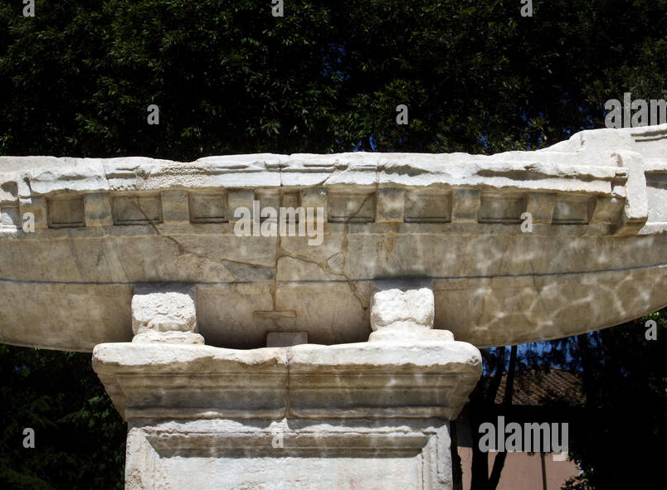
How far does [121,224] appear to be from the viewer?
4.81m

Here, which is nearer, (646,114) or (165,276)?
(165,276)

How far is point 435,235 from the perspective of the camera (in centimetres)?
491

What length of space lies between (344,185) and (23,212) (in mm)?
1494

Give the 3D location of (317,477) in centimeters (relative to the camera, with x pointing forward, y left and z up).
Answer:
(464, 7, -102)

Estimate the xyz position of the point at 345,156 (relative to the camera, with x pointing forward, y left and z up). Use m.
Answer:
(4.75, -0.05, 0.40)

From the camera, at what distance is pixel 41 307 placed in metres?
5.12

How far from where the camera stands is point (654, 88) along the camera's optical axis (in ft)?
39.4

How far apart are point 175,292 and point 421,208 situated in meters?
1.21

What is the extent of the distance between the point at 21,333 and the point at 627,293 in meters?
3.06

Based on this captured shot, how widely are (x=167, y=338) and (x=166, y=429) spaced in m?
0.42

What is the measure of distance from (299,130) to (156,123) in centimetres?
160

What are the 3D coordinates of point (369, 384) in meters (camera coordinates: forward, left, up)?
(4.70, -0.16, -0.62)

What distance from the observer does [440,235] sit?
492 cm

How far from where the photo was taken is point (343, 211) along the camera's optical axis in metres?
4.83

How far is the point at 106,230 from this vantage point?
190 inches

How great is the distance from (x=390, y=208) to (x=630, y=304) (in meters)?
1.51

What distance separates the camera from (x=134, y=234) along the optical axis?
190 inches

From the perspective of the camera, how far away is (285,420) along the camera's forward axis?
15.4ft

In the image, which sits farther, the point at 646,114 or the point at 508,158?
the point at 646,114
